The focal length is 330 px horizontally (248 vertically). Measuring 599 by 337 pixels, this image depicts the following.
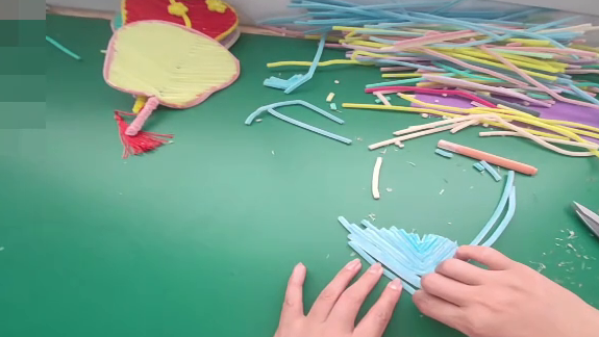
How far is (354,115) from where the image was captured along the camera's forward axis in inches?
16.40

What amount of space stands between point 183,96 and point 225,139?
0.10 meters

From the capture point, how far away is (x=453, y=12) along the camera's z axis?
1.468ft

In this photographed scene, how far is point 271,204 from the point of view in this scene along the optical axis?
1.166 ft

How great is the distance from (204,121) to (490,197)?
0.36 meters

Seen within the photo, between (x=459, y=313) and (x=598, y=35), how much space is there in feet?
1.94

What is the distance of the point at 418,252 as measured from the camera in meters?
0.29

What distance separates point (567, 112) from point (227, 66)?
1.531ft

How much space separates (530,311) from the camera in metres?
0.18

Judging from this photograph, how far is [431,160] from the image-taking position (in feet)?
1.18

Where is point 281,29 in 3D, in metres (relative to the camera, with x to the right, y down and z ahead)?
(-0.020, -0.290, 0.556)

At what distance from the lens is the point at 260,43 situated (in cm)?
53.7

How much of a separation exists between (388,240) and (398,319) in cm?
9.0

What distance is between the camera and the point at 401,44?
1.412 ft

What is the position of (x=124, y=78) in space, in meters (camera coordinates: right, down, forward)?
(-0.195, -0.138, 0.458)

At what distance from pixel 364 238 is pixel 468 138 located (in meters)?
0.21

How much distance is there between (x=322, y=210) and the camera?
0.34m

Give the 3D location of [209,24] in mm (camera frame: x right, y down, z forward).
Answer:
(-112, -258, 504)
